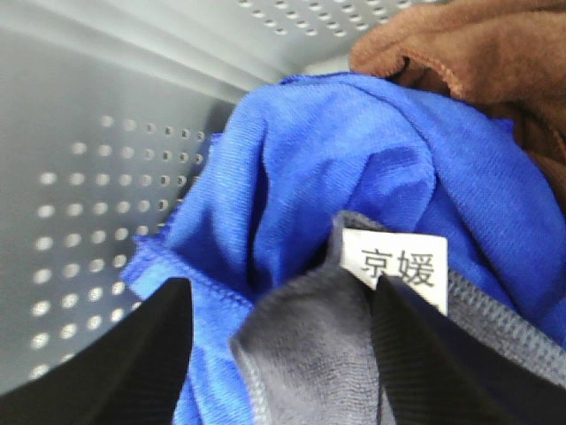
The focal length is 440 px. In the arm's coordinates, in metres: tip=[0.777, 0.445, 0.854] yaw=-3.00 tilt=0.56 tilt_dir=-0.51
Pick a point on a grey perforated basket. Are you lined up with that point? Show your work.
Grey perforated basket: at (80, 134)
Going straight down, the gripper lands at: (298, 297)
Gap right in the image ≈ -0.074 m
Gap up in the image ≈ 0.049 m
Image right, in the arm's axes = (cos(yaw), sin(yaw)) = (cos(-3.00), sin(-3.00)) = (-0.990, -0.141)
Image up, in the arm's axes = (-sin(yaw), cos(yaw)) = (0.141, -0.990)
Move = gap right × image right + gap up × image up = -0.074 × (-0.990, -0.141) + 0.049 × (0.141, -0.990) = (0.080, -0.038) m
Goal = tip + move = (0.777, 0.445) + (0.080, -0.038) = (0.857, 0.407) m
Length of the move = √(0.080² + (-0.038)²) = 0.089 m
Lined up (within 0.02 m)? 0.089 ≥ 0.02, so no
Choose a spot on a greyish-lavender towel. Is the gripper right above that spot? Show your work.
Greyish-lavender towel: at (305, 350)
Going straight down, the gripper lands at: (298, 297)
Gap right in the image ≈ 0.000 m
Gap up in the image ≈ -0.018 m
Image right, in the arm's axes = (cos(yaw), sin(yaw)) = (cos(-3.00), sin(-3.00)) = (-0.990, -0.141)
Image up, in the arm's axes = (-sin(yaw), cos(yaw)) = (0.141, -0.990)
Move = gap right × image right + gap up × image up = 0.000 × (-0.990, -0.141) + (-0.018) × (0.141, -0.990) = (-0.003, 0.018) m
Goal = tip + move = (0.777, 0.445) + (-0.003, 0.018) = (0.774, 0.463) m
Length of the move = √((-0.003)² + 0.018²) = 0.018 m
Lined up (within 0.02 m)? 0.018 < 0.02, so yes
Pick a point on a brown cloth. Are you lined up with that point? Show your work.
Brown cloth: at (478, 52)
Going straight down, the gripper lands at: (298, 297)
Gap right in the image ≈ 0.045 m
Gap up in the image ≈ 0.086 m
Image right, in the arm's axes = (cos(yaw), sin(yaw)) = (cos(-3.00), sin(-3.00)) = (-0.990, -0.141)
Image up, in the arm's axes = (-sin(yaw), cos(yaw)) = (0.141, -0.990)
Move = gap right × image right + gap up × image up = 0.045 × (-0.990, -0.141) + 0.086 × (0.141, -0.990) = (-0.032, -0.091) m
Goal = tip + move = (0.777, 0.445) + (-0.032, -0.091) = (0.745, 0.354) m
Length of the move = √((-0.032)² + (-0.091)²) = 0.096 m
Lined up (within 0.02 m)? 0.096 ≥ 0.02, so no
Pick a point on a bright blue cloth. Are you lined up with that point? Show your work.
Bright blue cloth: at (355, 168)
Going straight down, the gripper lands at: (298, 297)
Gap right in the image ≈ 0.007 m
Gap up in the image ≈ 0.039 m
Image right, in the arm's axes = (cos(yaw), sin(yaw)) = (cos(-3.00), sin(-3.00)) = (-0.990, -0.141)
Image up, in the arm's axes = (-sin(yaw), cos(yaw)) = (0.141, -0.990)
Move = gap right × image right + gap up × image up = 0.007 × (-0.990, -0.141) + 0.039 × (0.141, -0.990) = (-0.001, -0.040) m
Goal = tip + move = (0.777, 0.445) + (-0.001, -0.040) = (0.776, 0.405) m
Length of the move = √((-0.001)² + (-0.040)²) = 0.040 m
Lined up (within 0.02 m)? 0.040 ≥ 0.02, so no
